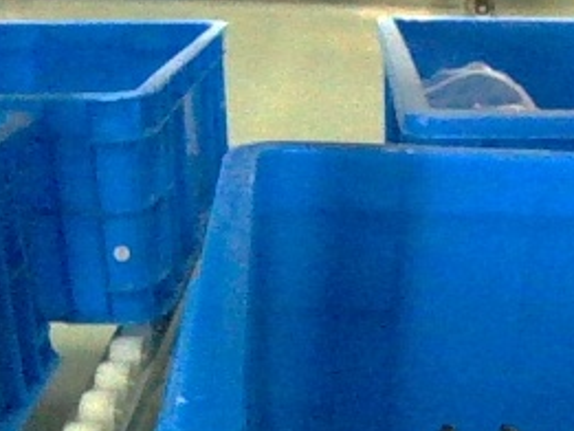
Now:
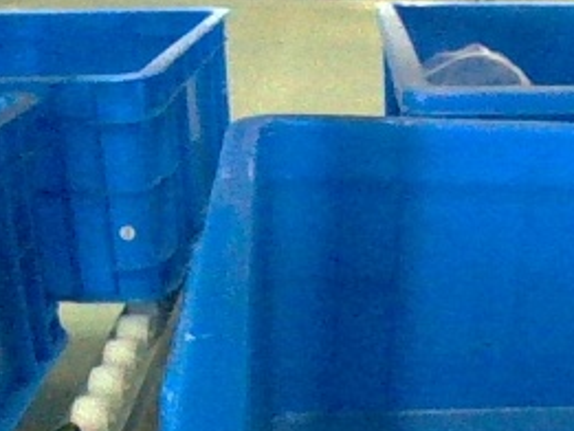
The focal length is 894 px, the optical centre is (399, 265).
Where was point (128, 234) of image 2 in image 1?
[122, 254]
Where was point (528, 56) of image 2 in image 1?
[531, 74]
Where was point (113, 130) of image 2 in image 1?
[108, 149]
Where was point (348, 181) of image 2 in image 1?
[348, 211]
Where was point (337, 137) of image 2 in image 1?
[337, 166]
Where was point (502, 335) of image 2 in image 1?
[504, 368]
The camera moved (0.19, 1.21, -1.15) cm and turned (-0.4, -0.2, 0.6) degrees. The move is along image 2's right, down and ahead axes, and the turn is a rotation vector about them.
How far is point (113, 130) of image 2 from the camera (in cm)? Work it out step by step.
In image 1: (108, 149)
Lens distortion: small
Without the rotation = (108, 149) rotated by (0.4, 0.2, -0.6) degrees = (110, 146)
Disparity in y = 146 - 130 = 16 px
Pixels from centre = 146 - 265 = -119 px
Depth = (focal length * move down - pixels from centre * move ahead) / disparity = (894 * 1.21 - (-119) * (-1.15)) / 16 = (1081.74 - 136.85) / 16 = 944.89 / 16 = 59.1 cm
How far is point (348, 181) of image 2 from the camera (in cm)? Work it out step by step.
In image 1: (348, 211)
Lens distortion: small
Without the rotation = (348, 211) rotated by (0.4, 0.2, -0.6) degrees = (351, 205)
Disparity in y = 205 - 181 = 24 px
Pixels from centre = 205 - 265 = -60 px
Depth = (focal length * move down - pixels from centre * move ahead) / disparity = (894 * 1.21 - (-60) * (-1.15)) / 24 = (1081.74 - 69) / 24 = 1012.74 / 24 = 42.2 cm
